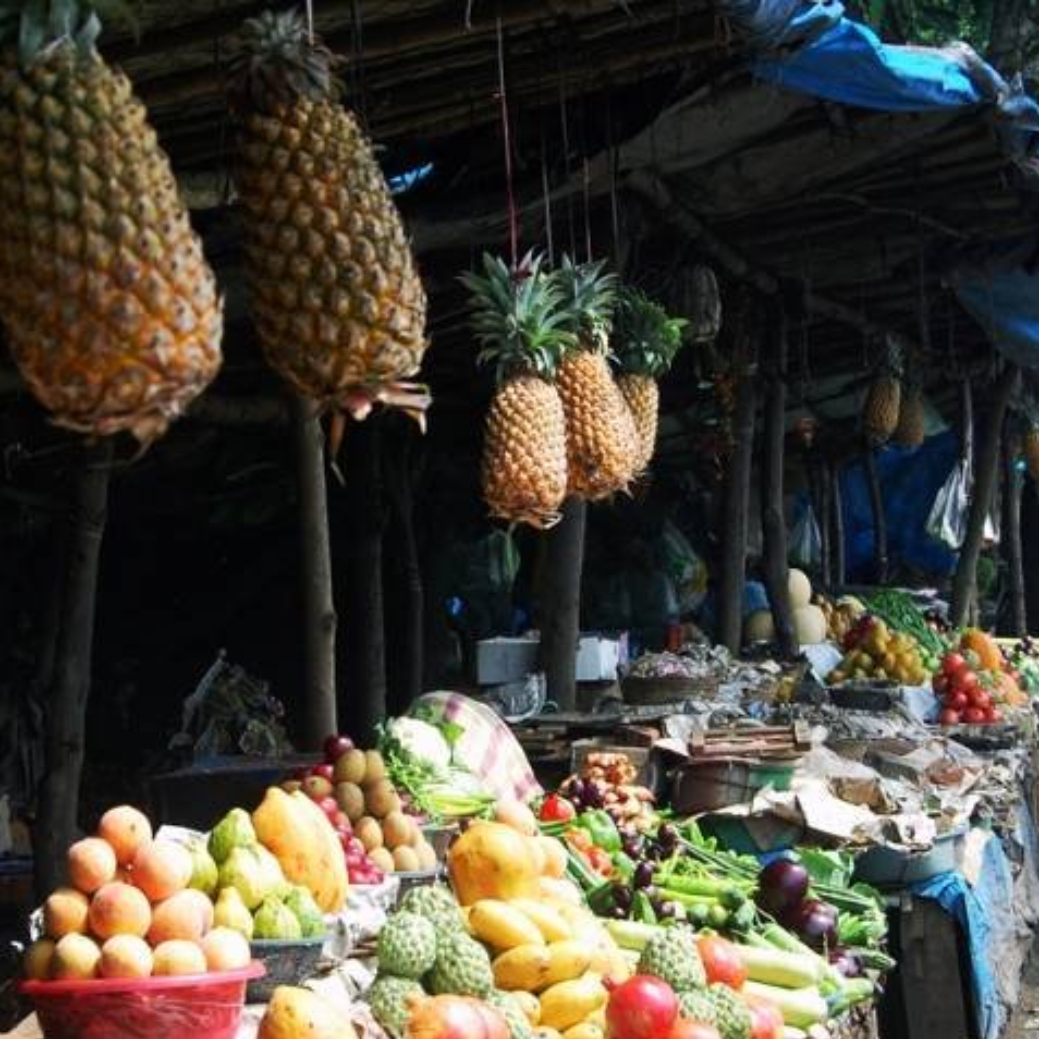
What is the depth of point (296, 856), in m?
4.957
